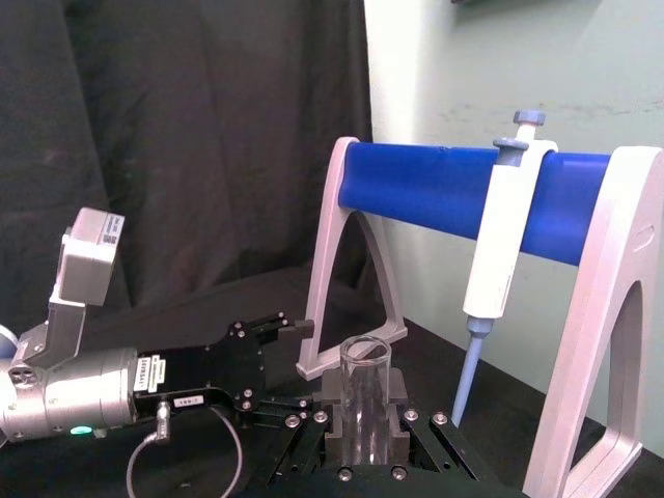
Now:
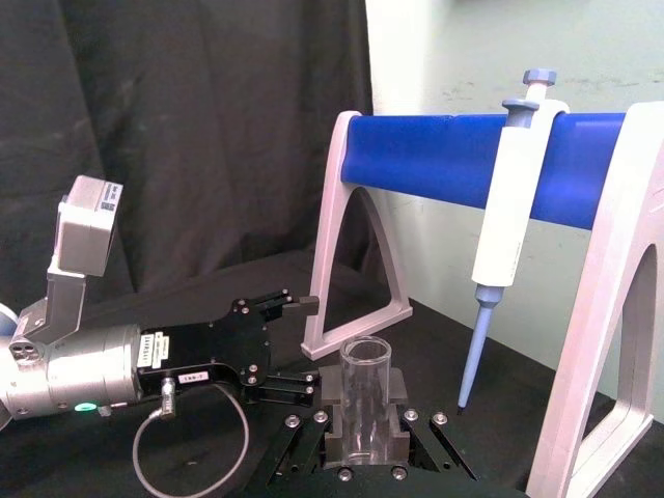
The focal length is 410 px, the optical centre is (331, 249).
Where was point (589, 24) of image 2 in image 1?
[582, 54]
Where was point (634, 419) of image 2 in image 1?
[624, 447]
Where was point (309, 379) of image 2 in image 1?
[303, 404]
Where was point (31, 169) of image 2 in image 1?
[33, 185]
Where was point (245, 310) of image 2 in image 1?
[241, 334]
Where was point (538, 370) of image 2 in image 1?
[530, 395]
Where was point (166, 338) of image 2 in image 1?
[163, 362]
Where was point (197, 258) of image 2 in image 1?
[195, 274]
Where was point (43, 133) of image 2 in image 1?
[46, 150]
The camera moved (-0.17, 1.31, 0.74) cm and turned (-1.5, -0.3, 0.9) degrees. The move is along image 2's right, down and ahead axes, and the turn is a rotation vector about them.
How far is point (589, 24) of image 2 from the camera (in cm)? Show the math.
In image 1: (582, 54)
Lens distortion: small
Corrected for the turn = (582, 54) rotated by (1.5, 0.3, -0.9) degrees = (585, 36)
Disparity in y = 36 - 24 = 12 px
Pixels from centre = 36 - 249 = -213 px
Depth = (focal length * move down - pixels from centre * move ahead) / disparity = (410 * 1.31 - (-213) * 0.74) / 12 = (537.1 - (-157.62)) / 12 = 694.72 / 12 = 57.9 cm
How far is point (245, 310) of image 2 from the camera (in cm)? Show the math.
In image 1: (241, 334)
Lens distortion: small
Corrected for the turn = (241, 334) rotated by (1.5, 0.3, -0.9) degrees = (245, 324)
Disparity in y = 324 - 310 = 14 px
Pixels from centre = 324 - 249 = 75 px
Depth = (focal length * move down - pixels from centre * move ahead) / disparity = (410 * 1.31 - 75 * 0.74) / 14 = (537.1 - 55.5) / 14 = 481.6 / 14 = 34.4 cm
